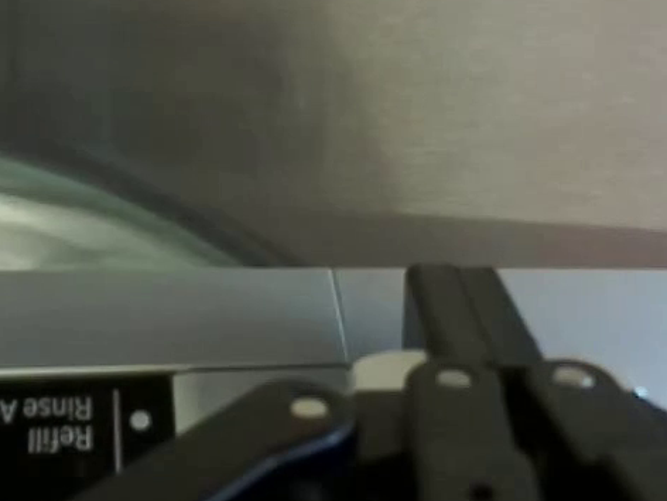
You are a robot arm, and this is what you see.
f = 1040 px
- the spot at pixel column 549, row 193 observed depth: 23.1 cm
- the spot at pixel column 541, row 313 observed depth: 19.6 cm
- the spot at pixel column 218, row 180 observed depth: 21.6 cm
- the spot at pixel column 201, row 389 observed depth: 16.9 cm
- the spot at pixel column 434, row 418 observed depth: 11.9 cm
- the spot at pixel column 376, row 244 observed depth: 21.4 cm
